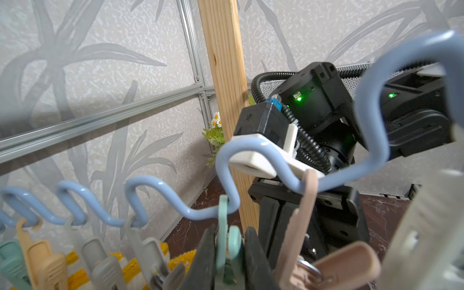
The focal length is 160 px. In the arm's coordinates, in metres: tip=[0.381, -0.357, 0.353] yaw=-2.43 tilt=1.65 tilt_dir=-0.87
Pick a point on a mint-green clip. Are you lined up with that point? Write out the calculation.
Mint-green clip: at (222, 226)
Spot straight below the gripper: (231, 236)
Offset right in the picture: about -0.001 m
Offset up in the picture: about -0.011 m (as if seen from straight overhead; perspective puts the point's pixel above the landing spot)
Picture right, in the arm's axes = (cos(yaw), sin(yaw)) = (cos(-2.43), sin(-2.43)) = (-0.757, -0.653)
Picture up, in the arm's axes = (-sin(yaw), cos(yaw)) = (0.653, -0.757)
Move = offset right * picture right + offset up * picture up = -0.001 * (-0.757, -0.653) + (-0.011) * (0.653, -0.757) = (-0.006, 0.009) m
Target = tip + move = (0.381, -0.357) + (-0.006, 0.009) = (0.375, -0.348) m
Length of the move = sqrt((-0.006)^2 + 0.009^2) = 0.011 m
Lined up (within 0.02 m)? 0.011 < 0.02, so yes
